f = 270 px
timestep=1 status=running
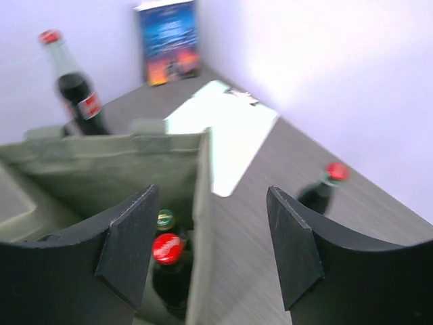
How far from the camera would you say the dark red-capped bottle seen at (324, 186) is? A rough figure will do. The dark red-capped bottle seen at (324, 186) sits about 36 cm away.
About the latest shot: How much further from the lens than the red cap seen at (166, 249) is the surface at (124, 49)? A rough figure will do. The gap is 46 cm.
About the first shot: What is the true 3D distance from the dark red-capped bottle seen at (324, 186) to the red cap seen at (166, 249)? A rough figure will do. roughly 24 cm
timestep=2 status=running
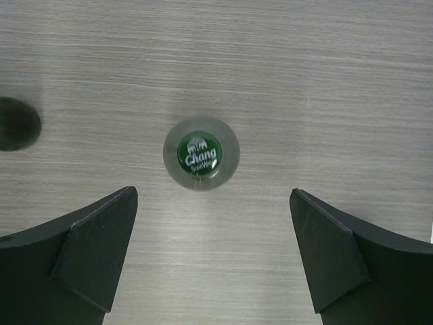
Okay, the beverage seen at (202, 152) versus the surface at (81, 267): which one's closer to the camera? The surface at (81, 267), by the look of it.
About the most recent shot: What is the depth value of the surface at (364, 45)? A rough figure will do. I'd say 33 cm.
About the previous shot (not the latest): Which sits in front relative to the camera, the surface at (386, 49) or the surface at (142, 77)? The surface at (386, 49) is closer.
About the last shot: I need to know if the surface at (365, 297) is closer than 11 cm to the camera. Yes
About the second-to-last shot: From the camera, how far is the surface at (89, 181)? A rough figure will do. Estimated at 36 cm.
